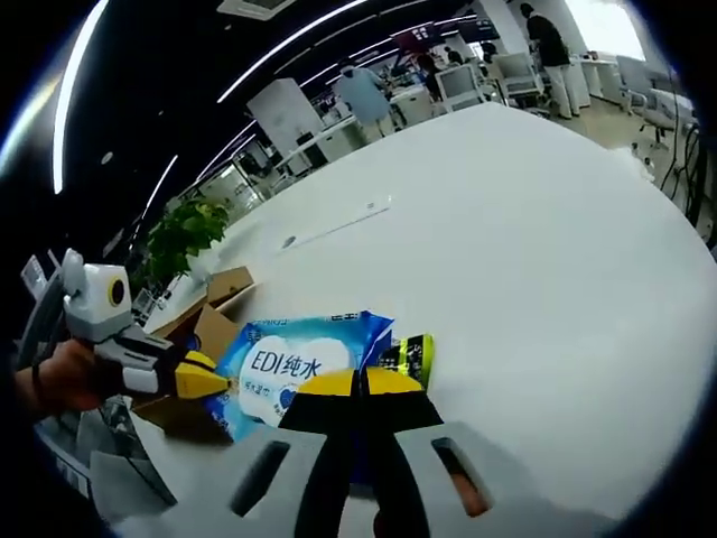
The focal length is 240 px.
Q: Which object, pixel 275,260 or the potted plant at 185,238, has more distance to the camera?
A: The potted plant at 185,238
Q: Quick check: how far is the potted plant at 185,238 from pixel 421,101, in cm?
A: 268.6 centimeters
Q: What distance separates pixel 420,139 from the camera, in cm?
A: 60.4 centimeters
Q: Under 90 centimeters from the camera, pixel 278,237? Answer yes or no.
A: Yes
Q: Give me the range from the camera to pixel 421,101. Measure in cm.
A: 216.0 centimeters
